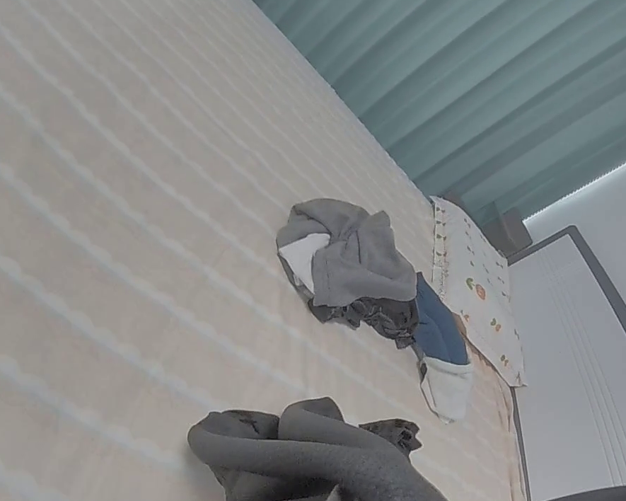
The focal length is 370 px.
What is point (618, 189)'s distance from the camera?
1.276 m

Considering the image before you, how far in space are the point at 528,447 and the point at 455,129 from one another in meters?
1.368

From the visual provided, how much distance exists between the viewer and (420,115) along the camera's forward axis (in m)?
1.605

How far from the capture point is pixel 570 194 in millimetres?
1516

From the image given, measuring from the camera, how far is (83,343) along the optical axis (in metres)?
0.319

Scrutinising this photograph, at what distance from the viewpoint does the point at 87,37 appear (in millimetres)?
526

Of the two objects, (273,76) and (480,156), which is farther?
(480,156)

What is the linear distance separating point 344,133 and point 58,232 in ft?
3.084

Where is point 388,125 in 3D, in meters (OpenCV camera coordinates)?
(0.341, -0.591, 1.671)

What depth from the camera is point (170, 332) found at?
0.391 meters

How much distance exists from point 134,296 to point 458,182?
5.526ft

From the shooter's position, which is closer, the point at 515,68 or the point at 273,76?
the point at 273,76

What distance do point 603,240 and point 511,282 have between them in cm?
40.9

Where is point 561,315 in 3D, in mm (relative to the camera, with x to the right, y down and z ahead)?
(824, 206, 1035)

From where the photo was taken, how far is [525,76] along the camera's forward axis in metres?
1.363

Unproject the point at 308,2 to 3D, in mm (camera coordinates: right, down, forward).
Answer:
(-51, -1089, 1479)

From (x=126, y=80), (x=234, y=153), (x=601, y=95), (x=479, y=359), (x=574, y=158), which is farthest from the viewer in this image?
(x=574, y=158)

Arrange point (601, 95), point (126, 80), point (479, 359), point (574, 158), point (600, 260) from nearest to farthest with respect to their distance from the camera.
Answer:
point (126, 80)
point (479, 359)
point (600, 260)
point (601, 95)
point (574, 158)

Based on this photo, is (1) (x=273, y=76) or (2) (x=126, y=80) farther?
(1) (x=273, y=76)

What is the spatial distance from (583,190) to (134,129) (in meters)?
1.814

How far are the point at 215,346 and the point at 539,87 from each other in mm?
1671

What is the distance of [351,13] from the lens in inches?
57.21

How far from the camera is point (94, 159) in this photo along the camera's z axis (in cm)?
43.3
